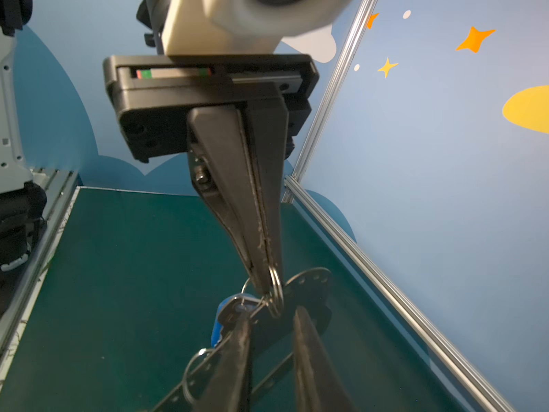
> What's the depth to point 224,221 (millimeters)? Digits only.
124
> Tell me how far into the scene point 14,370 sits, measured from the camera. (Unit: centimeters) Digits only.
29.1
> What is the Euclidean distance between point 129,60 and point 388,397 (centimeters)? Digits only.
58.7
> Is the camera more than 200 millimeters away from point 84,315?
Yes
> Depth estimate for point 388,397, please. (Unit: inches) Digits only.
17.7
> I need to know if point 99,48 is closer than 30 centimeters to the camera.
No
